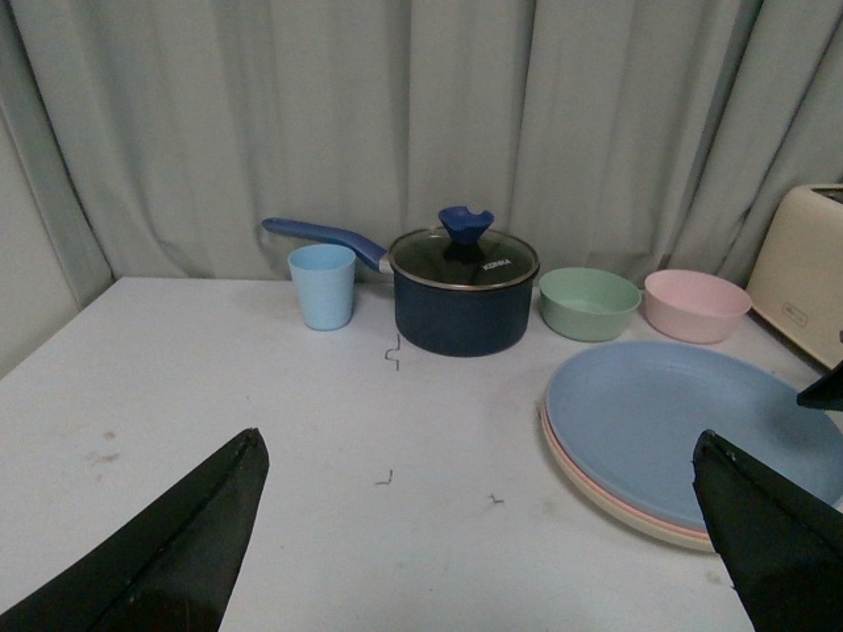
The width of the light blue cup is 0.065 metres.
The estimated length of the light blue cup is 0.102 metres.
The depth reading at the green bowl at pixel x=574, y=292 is 0.677 metres.
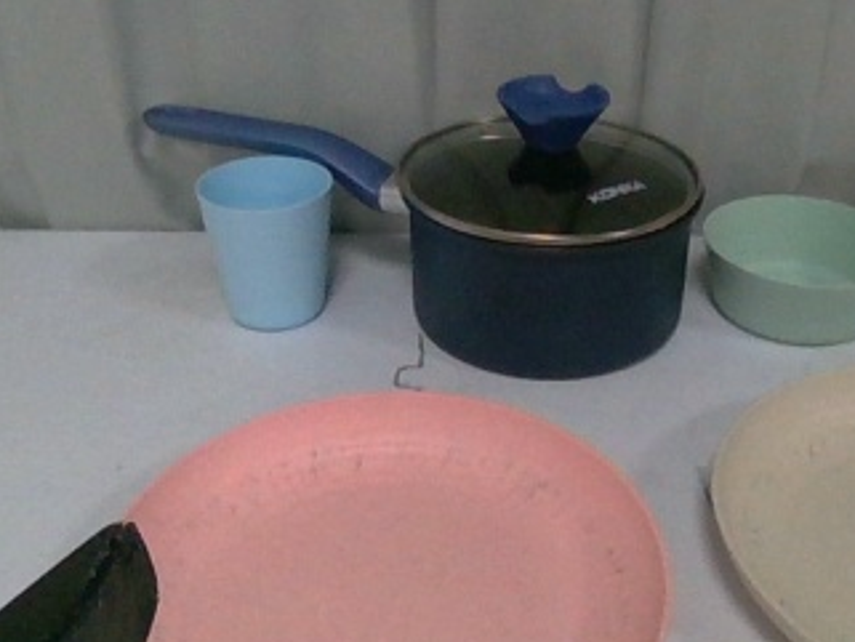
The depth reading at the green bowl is 0.663 metres.
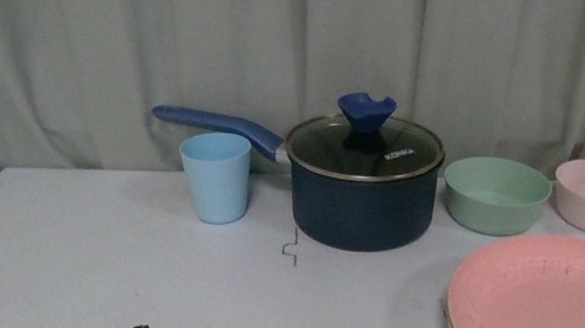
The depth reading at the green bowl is 0.601 metres.
